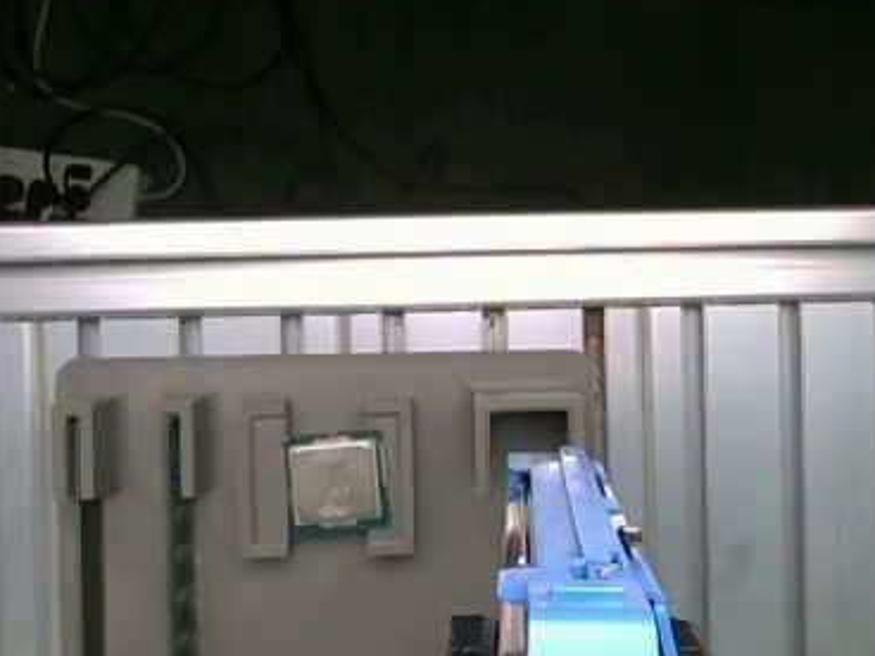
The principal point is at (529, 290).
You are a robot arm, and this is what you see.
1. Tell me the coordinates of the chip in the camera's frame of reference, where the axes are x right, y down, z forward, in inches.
(-2.8, 2.7, 13.7)
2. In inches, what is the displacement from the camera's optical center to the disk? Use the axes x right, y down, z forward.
(0.3, 1.7, 6.6)
